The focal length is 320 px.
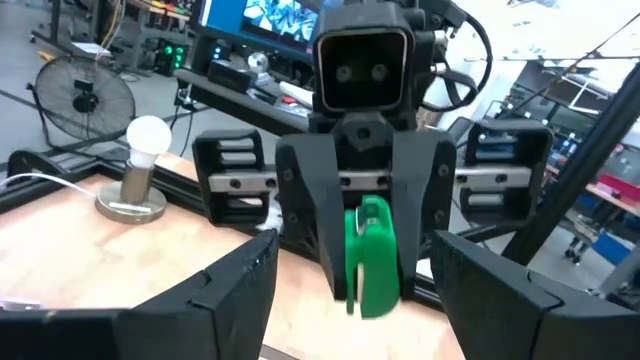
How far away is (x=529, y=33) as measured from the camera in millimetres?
3793

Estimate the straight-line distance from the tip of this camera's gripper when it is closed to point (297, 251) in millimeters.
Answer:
478

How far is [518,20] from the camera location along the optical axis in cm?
379.4

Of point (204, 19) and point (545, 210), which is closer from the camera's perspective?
point (545, 210)

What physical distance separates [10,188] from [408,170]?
533 millimetres

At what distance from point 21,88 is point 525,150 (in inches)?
140.45

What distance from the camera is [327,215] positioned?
12.7cm

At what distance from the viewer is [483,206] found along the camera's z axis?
0.188 m

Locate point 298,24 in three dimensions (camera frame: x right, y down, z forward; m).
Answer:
(-0.079, -0.520, 1.056)

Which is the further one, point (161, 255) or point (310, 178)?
point (161, 255)

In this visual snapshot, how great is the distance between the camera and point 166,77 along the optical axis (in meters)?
4.523

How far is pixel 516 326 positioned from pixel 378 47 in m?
0.139

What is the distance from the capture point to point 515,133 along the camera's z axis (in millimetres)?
168

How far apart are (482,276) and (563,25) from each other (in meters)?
4.788

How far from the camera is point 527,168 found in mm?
169

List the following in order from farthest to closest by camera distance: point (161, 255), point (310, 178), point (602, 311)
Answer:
1. point (161, 255)
2. point (310, 178)
3. point (602, 311)

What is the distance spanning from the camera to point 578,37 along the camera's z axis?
3.583 m

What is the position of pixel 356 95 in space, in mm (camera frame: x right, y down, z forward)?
(19, -49, 181)

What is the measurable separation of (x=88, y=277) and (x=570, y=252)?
185.37 inches

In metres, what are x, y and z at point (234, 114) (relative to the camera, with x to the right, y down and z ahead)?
(-0.237, -0.185, 0.869)

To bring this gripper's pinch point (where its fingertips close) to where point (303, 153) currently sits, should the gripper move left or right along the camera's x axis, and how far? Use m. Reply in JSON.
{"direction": "left", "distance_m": 0.019}

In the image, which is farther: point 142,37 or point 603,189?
point 142,37

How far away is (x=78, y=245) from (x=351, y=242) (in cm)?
44.5

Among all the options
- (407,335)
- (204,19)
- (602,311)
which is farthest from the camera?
(204,19)

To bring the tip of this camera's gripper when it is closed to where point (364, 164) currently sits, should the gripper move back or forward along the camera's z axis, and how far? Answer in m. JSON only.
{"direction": "forward", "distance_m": 0.070}

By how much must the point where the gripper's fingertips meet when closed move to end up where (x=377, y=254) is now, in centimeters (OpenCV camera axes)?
(0.6, 0.2, -1.4)

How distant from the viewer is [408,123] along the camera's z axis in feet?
0.603
